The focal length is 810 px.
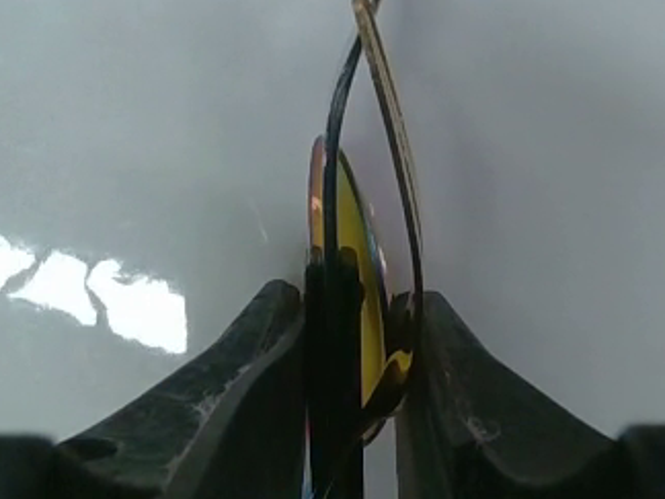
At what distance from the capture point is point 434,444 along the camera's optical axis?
0.323 feet

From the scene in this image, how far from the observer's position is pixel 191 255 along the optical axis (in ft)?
0.494

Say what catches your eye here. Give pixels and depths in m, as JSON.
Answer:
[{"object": "cutlery", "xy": [372, 109], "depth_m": 0.145}, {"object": "plate", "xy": [23, 68], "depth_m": 0.141}]

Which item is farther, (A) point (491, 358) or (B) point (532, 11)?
(B) point (532, 11)

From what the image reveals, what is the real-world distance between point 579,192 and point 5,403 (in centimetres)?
11.5

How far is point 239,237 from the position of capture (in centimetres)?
15.0

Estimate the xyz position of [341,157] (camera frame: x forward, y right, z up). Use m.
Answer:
(0.146, 0.002, 0.017)

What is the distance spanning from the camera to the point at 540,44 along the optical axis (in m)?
0.143

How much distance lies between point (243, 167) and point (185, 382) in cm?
5.8

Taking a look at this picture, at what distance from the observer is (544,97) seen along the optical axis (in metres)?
0.145

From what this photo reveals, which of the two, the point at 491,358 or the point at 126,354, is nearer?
the point at 491,358

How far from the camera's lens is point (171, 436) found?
0.081 metres

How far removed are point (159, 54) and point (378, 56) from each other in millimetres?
39

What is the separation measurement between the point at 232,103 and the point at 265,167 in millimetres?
13

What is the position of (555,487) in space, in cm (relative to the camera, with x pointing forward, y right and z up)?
(4.0, 1.1, -1.2)

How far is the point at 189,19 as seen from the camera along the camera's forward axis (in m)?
0.140

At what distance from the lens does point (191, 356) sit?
155 mm

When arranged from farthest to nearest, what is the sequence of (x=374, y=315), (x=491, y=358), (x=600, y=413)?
(x=600, y=413)
(x=374, y=315)
(x=491, y=358)
